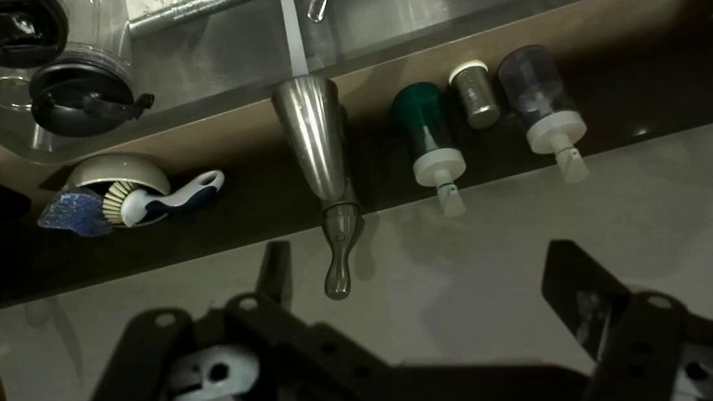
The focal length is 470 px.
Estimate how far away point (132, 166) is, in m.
0.588
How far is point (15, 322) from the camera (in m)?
0.689
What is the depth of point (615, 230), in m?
0.556
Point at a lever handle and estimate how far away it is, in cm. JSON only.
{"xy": [339, 255], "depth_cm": 48.2}
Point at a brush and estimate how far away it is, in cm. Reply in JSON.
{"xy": [141, 209], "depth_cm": 61.0}
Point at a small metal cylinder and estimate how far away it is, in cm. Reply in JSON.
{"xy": [476, 94], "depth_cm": 54.8}
